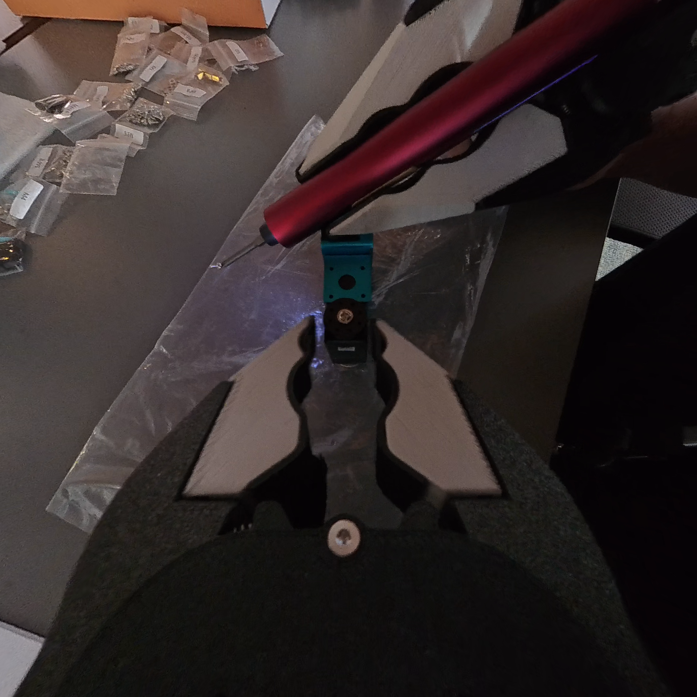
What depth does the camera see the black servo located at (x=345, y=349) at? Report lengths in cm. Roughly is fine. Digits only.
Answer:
14
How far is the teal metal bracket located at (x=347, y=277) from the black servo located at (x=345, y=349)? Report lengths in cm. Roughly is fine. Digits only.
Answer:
3
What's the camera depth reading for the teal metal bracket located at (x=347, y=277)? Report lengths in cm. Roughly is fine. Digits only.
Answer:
14
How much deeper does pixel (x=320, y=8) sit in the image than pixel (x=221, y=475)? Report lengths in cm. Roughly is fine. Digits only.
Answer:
24
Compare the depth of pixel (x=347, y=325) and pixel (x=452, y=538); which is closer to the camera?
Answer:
pixel (x=452, y=538)
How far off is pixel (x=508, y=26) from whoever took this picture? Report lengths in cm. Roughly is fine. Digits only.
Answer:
11
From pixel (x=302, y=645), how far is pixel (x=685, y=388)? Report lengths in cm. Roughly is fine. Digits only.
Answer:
19
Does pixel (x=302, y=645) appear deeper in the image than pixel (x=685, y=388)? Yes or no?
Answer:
No
